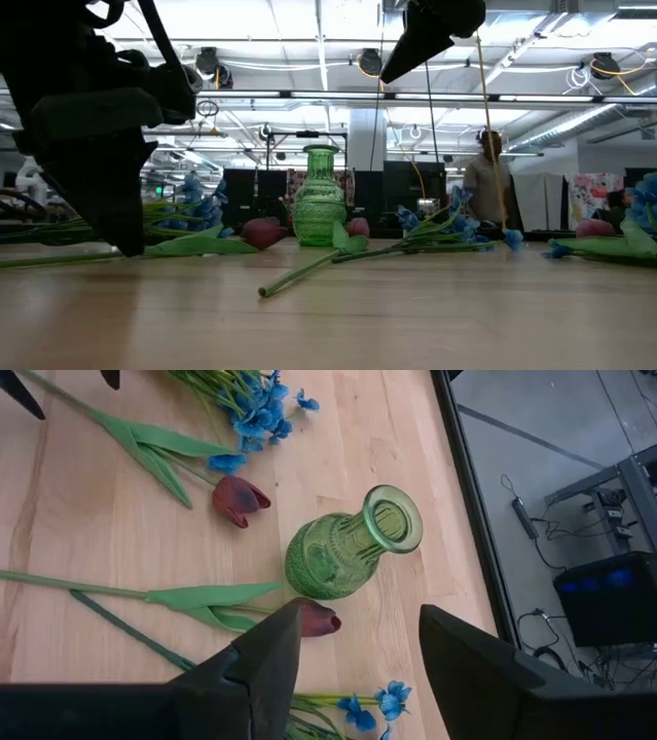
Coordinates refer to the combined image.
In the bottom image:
> The upright green vase at pixel [349, 550] less wide than 10 centimetres? Write 1 for yes and 0 for no.
1
> How far does the camera sit from the upright green vase at pixel [349, 550]? A rough figure will do. Tell me briefly.
The range from the camera to the upright green vase at pixel [349, 550] is 25 centimetres.
